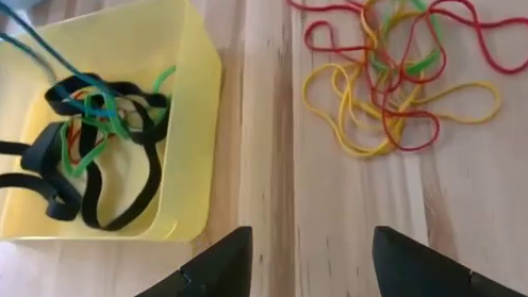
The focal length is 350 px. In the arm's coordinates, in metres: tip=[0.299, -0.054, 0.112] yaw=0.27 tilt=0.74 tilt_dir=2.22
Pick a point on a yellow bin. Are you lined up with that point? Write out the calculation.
Yellow bin: at (124, 43)
Where the gripper would land if lowered straight down: (367, 273)
Gap right in the image ≈ -0.198 m
Gap up in the image ≈ 0.204 m
Image right, in the arm's axes = (cos(yaw), sin(yaw)) = (cos(0.27), sin(0.27)) = (0.964, 0.267)
Image up, in the arm's axes = (-sin(yaw), cos(yaw)) = (-0.267, 0.964)
Move = gap right × image right + gap up × image up = -0.198 × (0.964, 0.267) + 0.204 × (-0.267, 0.964) = (-0.245, 0.144) m
Goal = tip + move = (0.299, -0.054) + (-0.245, 0.144) = (0.054, 0.090) m
Distance to move = √((-0.245)² + 0.144²) = 0.284 m
Lined up (within 0.02 m)? 0.284 ≥ 0.02, so no
